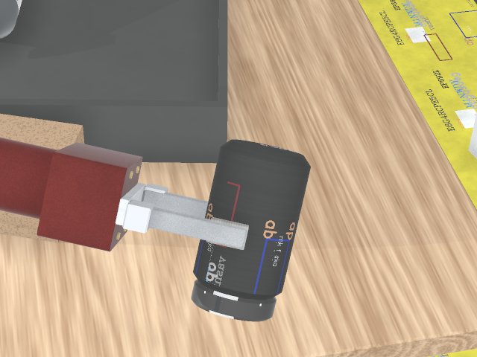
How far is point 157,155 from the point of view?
110.9cm

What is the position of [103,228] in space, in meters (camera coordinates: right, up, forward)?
(-0.086, -0.032, 0.671)

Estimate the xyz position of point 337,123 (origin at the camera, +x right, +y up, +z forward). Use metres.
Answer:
(0.110, 0.062, 1.173)

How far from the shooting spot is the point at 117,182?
668 mm

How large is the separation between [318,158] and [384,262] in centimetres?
16.2

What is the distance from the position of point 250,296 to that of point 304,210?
1.252 ft

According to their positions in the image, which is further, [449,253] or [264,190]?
[449,253]

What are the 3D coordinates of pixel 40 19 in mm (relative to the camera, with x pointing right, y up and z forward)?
(-247, 199, 1311)

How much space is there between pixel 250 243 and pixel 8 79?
619 mm

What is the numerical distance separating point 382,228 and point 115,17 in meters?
0.48

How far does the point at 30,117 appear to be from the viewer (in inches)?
41.38

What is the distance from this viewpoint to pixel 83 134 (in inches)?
42.89

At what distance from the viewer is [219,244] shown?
67.2 centimetres

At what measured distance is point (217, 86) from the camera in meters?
1.21

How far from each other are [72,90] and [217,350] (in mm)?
412

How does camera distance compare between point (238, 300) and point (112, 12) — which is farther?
point (112, 12)

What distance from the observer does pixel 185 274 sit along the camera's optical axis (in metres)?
0.99

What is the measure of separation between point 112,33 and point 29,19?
10.9cm

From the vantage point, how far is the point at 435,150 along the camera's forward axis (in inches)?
44.89

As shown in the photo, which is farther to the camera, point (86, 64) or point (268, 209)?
point (86, 64)

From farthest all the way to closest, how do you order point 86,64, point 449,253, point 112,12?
point 112,12
point 86,64
point 449,253

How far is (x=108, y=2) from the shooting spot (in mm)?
1344

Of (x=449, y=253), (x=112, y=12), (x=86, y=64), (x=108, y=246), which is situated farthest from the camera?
(x=112, y=12)
